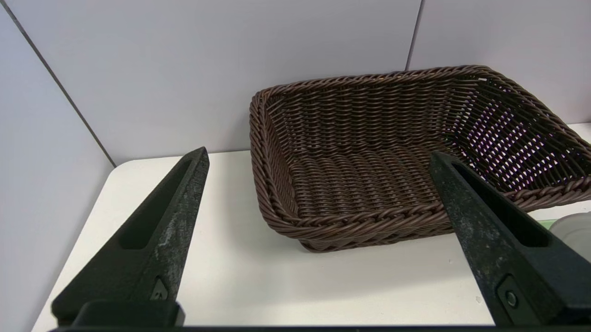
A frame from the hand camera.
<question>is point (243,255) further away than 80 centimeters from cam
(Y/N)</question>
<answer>N</answer>
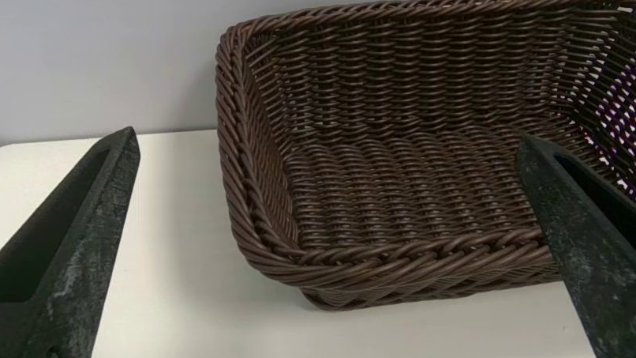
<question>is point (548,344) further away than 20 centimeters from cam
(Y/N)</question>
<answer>Y</answer>
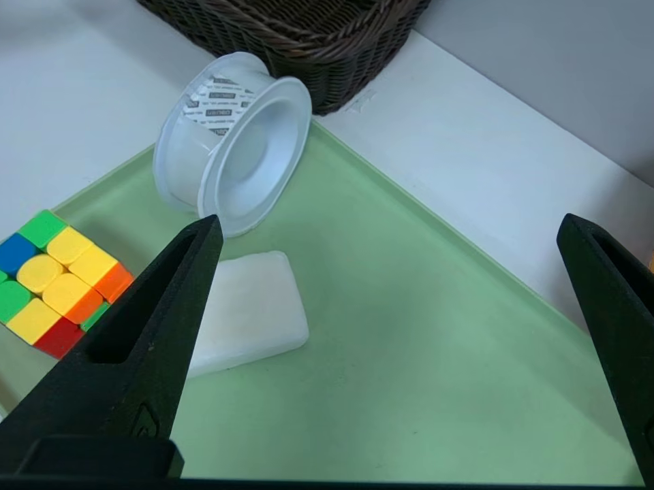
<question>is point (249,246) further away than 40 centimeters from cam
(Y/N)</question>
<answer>N</answer>
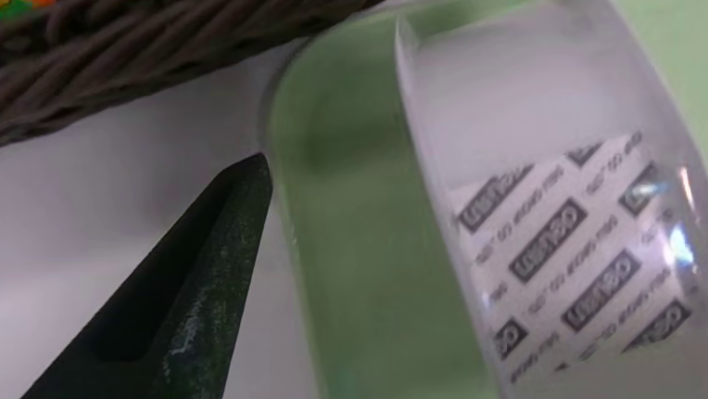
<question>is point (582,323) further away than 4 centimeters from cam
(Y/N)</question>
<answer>Y</answer>
